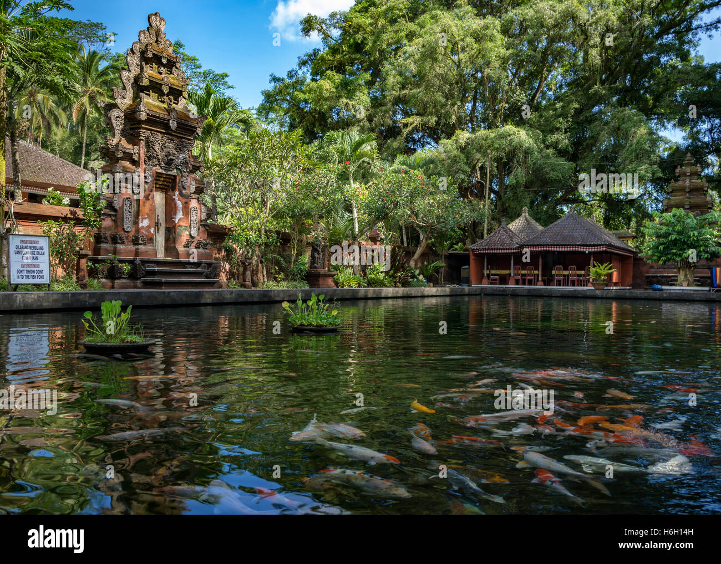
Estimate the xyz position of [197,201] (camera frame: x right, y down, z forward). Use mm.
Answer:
(-6396, -3149, 21781)

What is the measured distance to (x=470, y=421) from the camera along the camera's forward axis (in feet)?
13.9

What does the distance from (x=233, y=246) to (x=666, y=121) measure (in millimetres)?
27697

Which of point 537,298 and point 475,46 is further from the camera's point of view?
point 475,46

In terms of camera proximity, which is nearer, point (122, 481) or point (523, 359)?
point (122, 481)

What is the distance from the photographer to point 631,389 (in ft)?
18.1

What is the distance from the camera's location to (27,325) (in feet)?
35.1

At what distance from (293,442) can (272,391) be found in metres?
1.59

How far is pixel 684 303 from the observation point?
21.6 metres

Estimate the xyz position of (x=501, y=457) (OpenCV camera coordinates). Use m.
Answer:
(0.87, 1.09, 3.43)

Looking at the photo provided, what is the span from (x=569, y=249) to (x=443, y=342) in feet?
78.9

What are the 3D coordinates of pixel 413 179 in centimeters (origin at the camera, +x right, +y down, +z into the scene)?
(247, -480, 2588)

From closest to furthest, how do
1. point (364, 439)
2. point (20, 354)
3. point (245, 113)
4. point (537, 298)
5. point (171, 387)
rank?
point (364, 439) < point (171, 387) < point (20, 354) < point (537, 298) < point (245, 113)

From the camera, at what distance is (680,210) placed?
2695cm

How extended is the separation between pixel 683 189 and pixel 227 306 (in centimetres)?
2728

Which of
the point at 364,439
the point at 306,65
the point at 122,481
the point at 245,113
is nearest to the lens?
the point at 122,481

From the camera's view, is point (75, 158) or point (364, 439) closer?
point (364, 439)

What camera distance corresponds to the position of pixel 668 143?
34.8 metres

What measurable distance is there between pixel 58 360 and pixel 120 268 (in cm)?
1177

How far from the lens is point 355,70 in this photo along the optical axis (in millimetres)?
41375

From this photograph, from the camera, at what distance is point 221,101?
29.9 m
